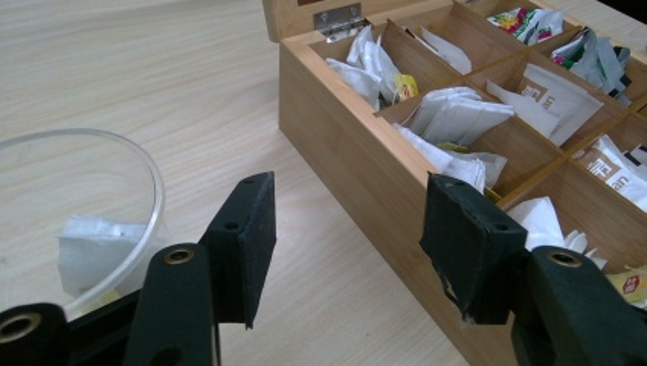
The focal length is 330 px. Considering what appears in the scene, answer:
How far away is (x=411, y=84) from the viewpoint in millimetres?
211

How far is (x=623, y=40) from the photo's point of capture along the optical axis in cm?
41.0

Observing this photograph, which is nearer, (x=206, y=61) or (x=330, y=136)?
(x=330, y=136)

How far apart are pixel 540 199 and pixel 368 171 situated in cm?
8.7

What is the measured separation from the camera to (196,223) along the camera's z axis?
0.203m

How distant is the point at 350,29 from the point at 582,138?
0.168 meters

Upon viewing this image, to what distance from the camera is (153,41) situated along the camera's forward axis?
30.8 centimetres

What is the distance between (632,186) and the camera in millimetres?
184

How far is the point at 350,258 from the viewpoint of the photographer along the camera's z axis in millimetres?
201

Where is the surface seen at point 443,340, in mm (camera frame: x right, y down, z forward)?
(66, 86, 178)

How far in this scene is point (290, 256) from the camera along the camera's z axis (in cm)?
19.7

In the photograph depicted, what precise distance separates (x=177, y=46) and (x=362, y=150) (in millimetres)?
233

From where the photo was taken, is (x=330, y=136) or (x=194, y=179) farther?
(x=194, y=179)

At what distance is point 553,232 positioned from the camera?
0.155 m

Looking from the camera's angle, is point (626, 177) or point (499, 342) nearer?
point (499, 342)

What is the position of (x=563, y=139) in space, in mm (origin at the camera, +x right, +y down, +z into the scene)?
(164, -29, 222)

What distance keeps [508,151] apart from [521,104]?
0.039 meters
